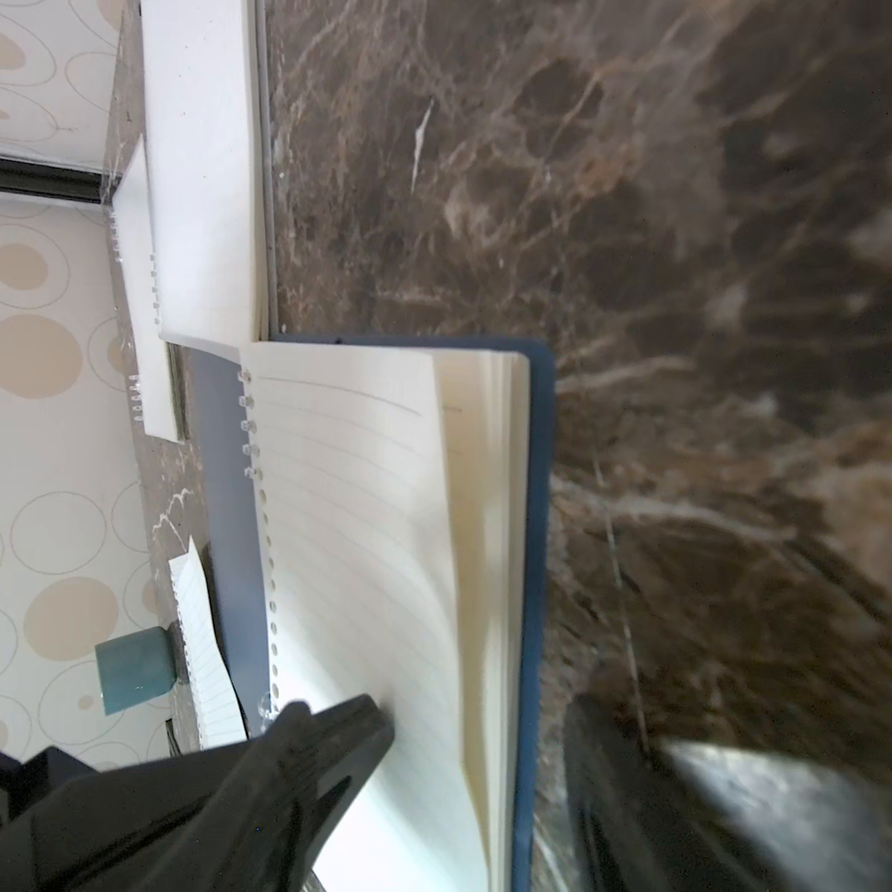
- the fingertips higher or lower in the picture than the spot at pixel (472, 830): Higher.
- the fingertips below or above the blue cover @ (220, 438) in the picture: Below.
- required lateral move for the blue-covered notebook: Left.
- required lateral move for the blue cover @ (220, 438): Left.
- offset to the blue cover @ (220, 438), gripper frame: Left by 13.2 cm; down by 4.3 cm; forward by 20.5 cm.
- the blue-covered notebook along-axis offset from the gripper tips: 7.1 cm.
